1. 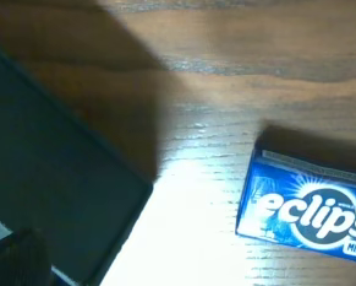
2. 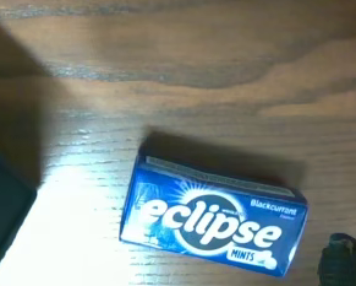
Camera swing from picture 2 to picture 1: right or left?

Left.

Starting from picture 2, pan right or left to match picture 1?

Left.

